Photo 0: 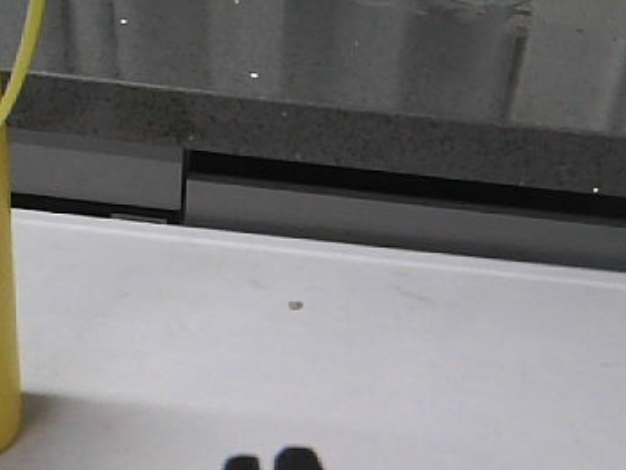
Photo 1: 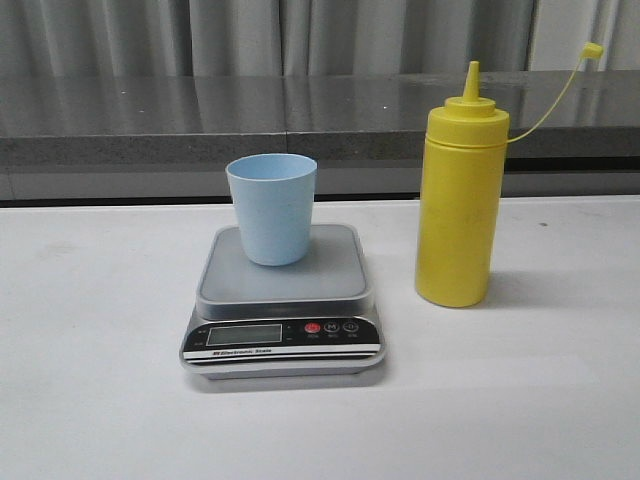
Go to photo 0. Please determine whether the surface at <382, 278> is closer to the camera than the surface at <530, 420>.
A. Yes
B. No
B.
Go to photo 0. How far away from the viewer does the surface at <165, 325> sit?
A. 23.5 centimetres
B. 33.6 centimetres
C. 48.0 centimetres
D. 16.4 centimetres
C.
